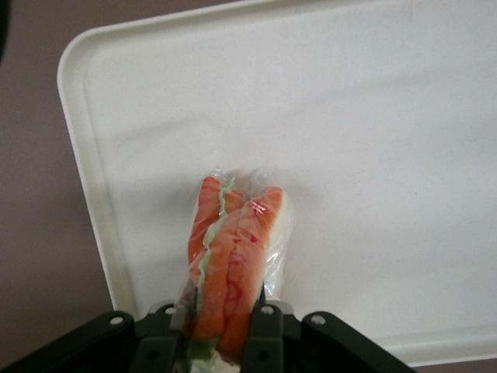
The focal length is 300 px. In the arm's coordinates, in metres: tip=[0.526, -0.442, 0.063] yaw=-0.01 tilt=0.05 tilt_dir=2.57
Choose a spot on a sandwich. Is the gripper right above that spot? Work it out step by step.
Sandwich: at (233, 256)
Going straight down, the gripper lands at: (228, 287)
Error right in the picture: about 0.005 m
Error up in the picture: about 0.025 m
Picture right, in the arm's axes = (cos(yaw), sin(yaw)) = (cos(-0.01), sin(-0.01)) = (1.000, -0.010)
Picture up, in the arm's axes = (-sin(yaw), cos(yaw)) = (0.010, 1.000)
Move = error right * picture right + error up * picture up = 0.005 * (1.000, -0.010) + 0.025 * (0.010, 1.000) = (0.005, 0.025) m
Goal = tip + move = (0.526, -0.442) + (0.005, 0.025) = (0.531, -0.417) m
Distance to move = sqrt(0.005^2 + 0.025^2) = 0.025 m
Lined up (within 0.02 m)? 0.025 >= 0.02, so no
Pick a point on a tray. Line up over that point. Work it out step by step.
Tray: at (373, 140)
Going straight down, the gripper lands at: (228, 287)
Error right in the picture: about 0.094 m
Error up in the picture: about 0.079 m
Picture right, in the arm's axes = (cos(yaw), sin(yaw)) = (cos(-0.01), sin(-0.01)) = (1.000, -0.010)
Picture up, in the arm's axes = (-sin(yaw), cos(yaw)) = (0.010, 1.000)
Move = error right * picture right + error up * picture up = 0.094 * (1.000, -0.010) + 0.079 * (0.010, 1.000) = (0.095, 0.078) m
Goal = tip + move = (0.526, -0.442) + (0.095, 0.078) = (0.621, -0.364) m
Distance to move = sqrt(0.095^2 + 0.078^2) = 0.123 m
Lined up to begin with (within 0.02 m)? 0.123 >= 0.02, so no
